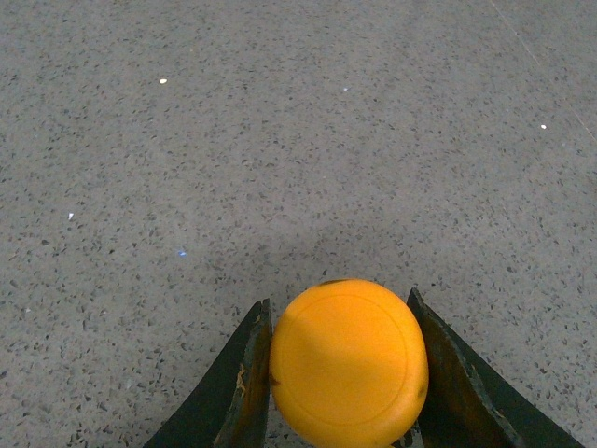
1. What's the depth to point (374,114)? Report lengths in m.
It's about 0.239 m away.
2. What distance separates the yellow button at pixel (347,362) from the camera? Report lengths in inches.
Close to 3.2 in.
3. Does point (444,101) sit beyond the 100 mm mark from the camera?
yes
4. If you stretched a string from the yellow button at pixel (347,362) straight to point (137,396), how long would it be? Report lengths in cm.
~10.8 cm
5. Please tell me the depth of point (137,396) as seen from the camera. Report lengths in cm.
It's about 14.8 cm away.
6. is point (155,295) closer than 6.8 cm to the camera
no
